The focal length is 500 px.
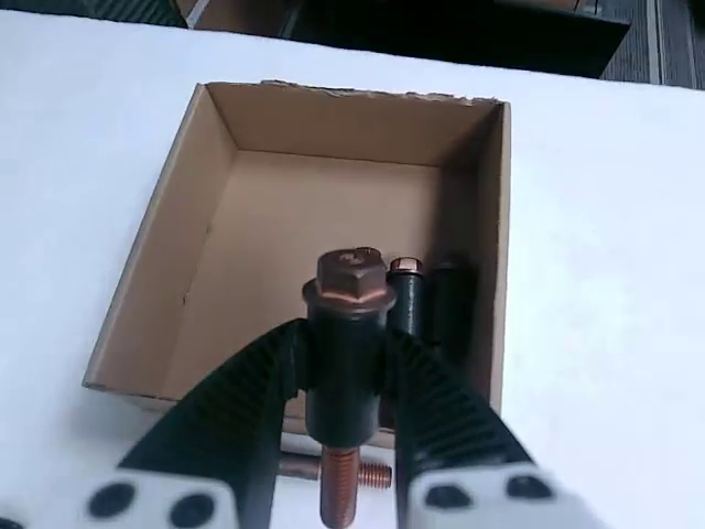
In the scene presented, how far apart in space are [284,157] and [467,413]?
20.2cm

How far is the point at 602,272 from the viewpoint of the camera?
23.2 centimetres

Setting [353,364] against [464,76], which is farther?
[464,76]

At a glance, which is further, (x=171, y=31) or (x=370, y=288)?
(x=171, y=31)

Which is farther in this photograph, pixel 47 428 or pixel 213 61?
pixel 213 61

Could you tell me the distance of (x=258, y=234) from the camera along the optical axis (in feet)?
0.833

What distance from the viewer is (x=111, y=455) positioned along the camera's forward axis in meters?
0.222

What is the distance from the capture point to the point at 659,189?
9.70 inches

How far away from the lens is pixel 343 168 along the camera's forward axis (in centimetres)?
26.5

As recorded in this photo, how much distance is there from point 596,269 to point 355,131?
5.20 inches

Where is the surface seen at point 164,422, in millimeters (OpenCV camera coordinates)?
(-34, 30, 93)

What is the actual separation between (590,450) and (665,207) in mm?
122

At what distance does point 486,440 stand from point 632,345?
163 mm

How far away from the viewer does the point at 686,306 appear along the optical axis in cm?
22.2

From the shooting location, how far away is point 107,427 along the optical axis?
227 mm

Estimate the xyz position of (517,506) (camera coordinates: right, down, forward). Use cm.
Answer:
(2.5, 3.7, 7.4)

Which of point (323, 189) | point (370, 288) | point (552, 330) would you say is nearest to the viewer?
point (370, 288)

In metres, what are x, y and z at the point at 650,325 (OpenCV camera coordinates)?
(0.133, 0.030, 0.221)

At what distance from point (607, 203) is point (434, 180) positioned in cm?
8.5

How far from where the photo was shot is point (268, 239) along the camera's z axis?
25.2 centimetres

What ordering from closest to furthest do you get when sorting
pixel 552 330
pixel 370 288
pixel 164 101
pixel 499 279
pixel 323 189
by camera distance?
pixel 370 288, pixel 499 279, pixel 552 330, pixel 323 189, pixel 164 101

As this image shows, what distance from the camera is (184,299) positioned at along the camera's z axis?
24.1 centimetres

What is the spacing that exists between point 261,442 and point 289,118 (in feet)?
0.626
